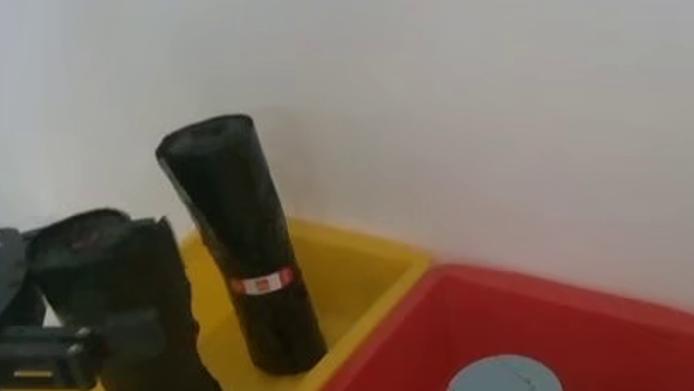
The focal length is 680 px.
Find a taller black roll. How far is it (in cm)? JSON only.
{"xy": [211, 160], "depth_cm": 33.5}
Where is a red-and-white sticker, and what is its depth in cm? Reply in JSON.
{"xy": [269, 282], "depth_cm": 38.6}
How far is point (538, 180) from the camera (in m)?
0.33
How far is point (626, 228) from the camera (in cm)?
32.0
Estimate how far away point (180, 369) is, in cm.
31.4
